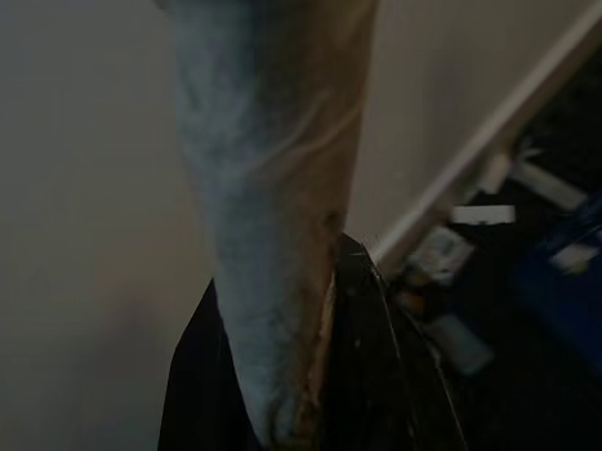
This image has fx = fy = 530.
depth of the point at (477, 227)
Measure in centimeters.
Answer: 72 cm
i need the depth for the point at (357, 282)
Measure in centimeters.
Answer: 8 cm
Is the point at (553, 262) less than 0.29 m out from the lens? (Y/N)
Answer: N
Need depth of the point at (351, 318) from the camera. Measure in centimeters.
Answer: 7 cm
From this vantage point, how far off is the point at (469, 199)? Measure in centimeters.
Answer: 73 cm
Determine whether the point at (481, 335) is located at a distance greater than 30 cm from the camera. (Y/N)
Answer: Y
